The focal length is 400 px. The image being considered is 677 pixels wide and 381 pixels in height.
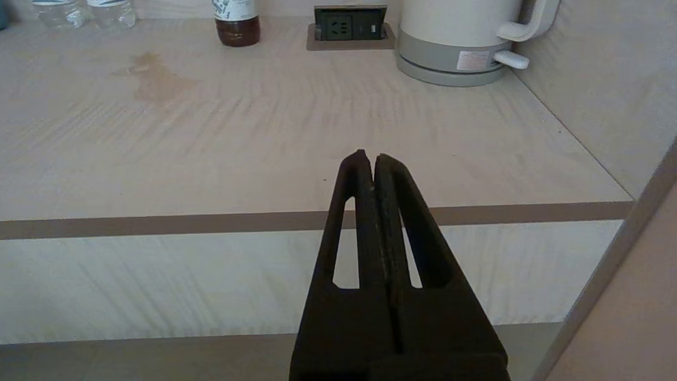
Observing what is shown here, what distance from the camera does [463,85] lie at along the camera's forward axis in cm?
43.2

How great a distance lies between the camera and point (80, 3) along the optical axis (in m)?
0.647

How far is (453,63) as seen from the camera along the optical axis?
42.5cm

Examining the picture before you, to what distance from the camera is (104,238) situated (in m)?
0.271
